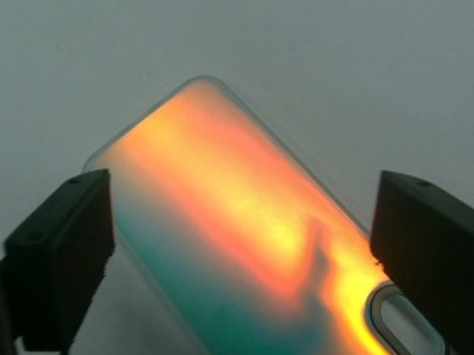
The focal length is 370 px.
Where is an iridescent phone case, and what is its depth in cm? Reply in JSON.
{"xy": [247, 245], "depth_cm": 14.6}
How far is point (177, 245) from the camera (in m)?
0.148
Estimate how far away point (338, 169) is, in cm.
15.3
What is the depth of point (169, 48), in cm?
17.6
